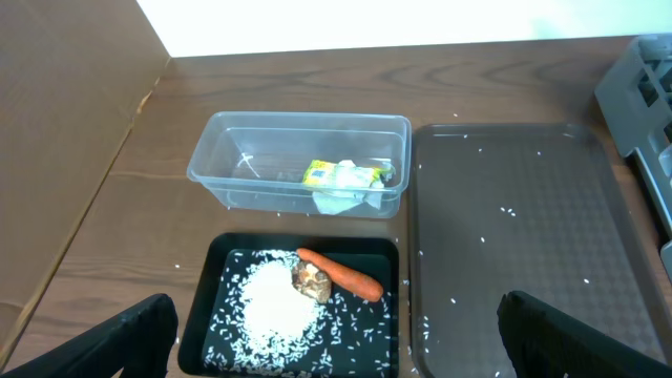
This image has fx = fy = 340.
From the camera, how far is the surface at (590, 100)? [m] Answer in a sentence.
The surface at (590, 100) is at a depth of 0.596 m.

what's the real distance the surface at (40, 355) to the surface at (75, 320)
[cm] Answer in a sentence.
From the surface at (40, 355) to the surface at (75, 320) it is 5.6 cm.

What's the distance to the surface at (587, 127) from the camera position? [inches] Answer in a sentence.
From where the picture was taken, the surface at (587, 127) is about 22.3 in away.

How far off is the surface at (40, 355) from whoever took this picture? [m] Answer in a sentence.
From the viewpoint of this photo, the surface at (40, 355) is 0.478 m away.

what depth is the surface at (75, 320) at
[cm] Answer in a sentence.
From the viewpoint of this photo, the surface at (75, 320) is 49.8 cm away.

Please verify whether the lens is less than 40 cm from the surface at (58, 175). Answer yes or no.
No.

